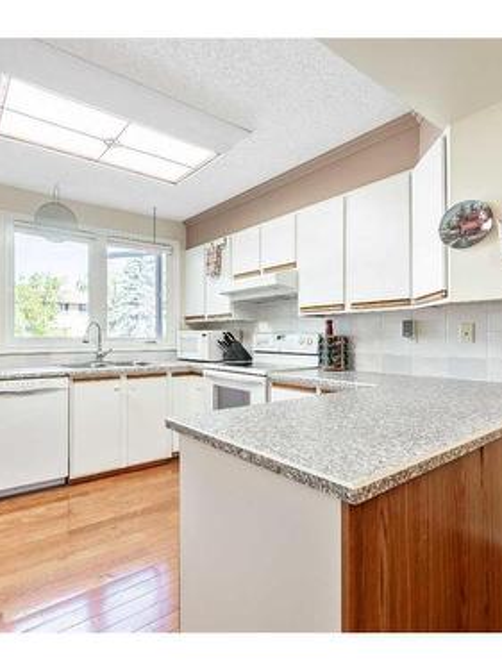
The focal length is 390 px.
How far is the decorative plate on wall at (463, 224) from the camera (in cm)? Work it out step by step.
Opposite edges: (439, 224), (494, 224)
True size ~ 22.7 cm
Apparent size = 494 - 439 = 55 px
Distance from the camera = focal length * true size / apparent size = 390 * 22.7 / 55 = 161.0 cm
